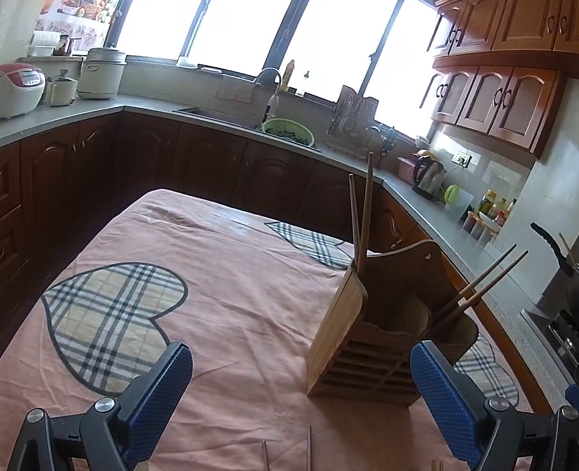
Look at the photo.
[request] How far is the tablecloth near (226, 280) from where the picture was taken, in mm?
[reply] about 402mm
[request] How far is the surface at (199, 326) from where the picture was taken, in mm?
[reply] about 309mm
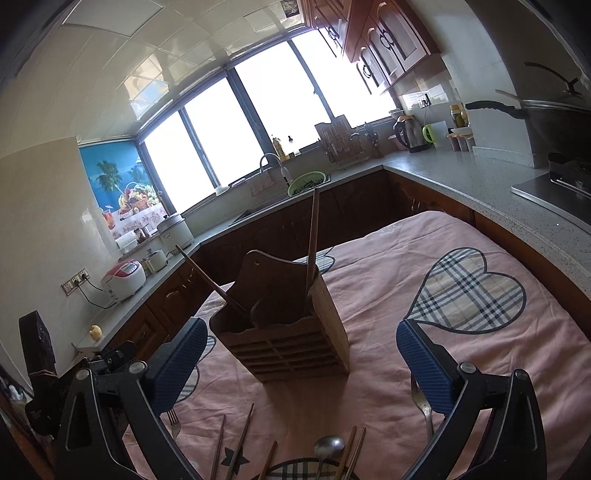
[request] How far is the fork near (425, 410) from where the picture was taken, in mm?
[reply] about 172mm
[request] How far is the surface at (328, 88) from where the picture was taken, in mm?
[reply] about 1691mm
